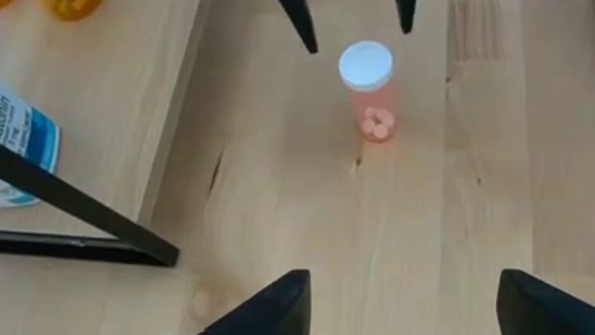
The pink bottle at <368, 88> has a depth from the camera of 0.246m.
Between pixel <530, 169> and pixel <237, 3>, the nearer to the camera turns out to be pixel <530, 169>.
The distance between the lens and pixel <516, 300> is 0.088m.
Between pixel <295, 96> and pixel <516, 223>, the one that lies farther from the camera is pixel <295, 96>.
Along the camera's viewing axis, pixel <217, 47> is 0.361m out.
Pixel <504, 127> sits 0.282m from the camera.
Measured point to point, pixel <237, 3> and the pink bottle at <368, 88> are 0.168m apart.
Straight-line distance, pixel <530, 169> to pixel <516, 300>: 0.202m.
